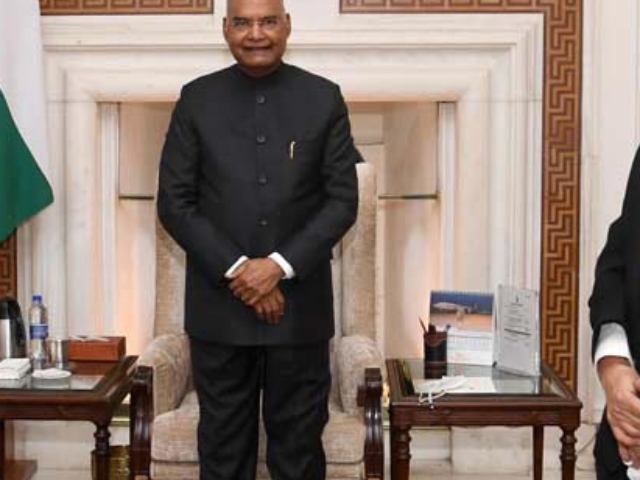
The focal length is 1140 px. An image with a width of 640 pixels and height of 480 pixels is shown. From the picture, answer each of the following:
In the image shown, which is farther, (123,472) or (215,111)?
(123,472)

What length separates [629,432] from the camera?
201 cm

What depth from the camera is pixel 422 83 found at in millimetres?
4517

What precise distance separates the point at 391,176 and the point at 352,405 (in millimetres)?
1646

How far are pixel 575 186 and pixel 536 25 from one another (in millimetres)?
650

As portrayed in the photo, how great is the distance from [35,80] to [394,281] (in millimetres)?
1827

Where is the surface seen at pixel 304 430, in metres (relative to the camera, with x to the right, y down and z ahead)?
(-0.05, 0.55, 3.31)

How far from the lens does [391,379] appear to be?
359 cm

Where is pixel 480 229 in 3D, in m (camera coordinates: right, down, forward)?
(0.64, -0.04, 4.58)

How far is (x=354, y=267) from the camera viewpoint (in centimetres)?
405

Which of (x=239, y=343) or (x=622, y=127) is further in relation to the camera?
(x=622, y=127)

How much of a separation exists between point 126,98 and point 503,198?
156 centimetres

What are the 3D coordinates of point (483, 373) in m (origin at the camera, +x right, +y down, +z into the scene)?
(0.52, 0.42, 3.64)

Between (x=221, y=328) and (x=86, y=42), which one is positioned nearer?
(x=221, y=328)

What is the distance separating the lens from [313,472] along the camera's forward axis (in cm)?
332

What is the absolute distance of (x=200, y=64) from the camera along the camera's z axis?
4511mm

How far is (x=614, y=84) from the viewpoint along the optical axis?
14.5 ft

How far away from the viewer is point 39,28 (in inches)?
167

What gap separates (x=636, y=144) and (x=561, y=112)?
311mm

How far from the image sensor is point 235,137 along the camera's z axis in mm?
3329

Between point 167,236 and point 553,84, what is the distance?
1.64 m
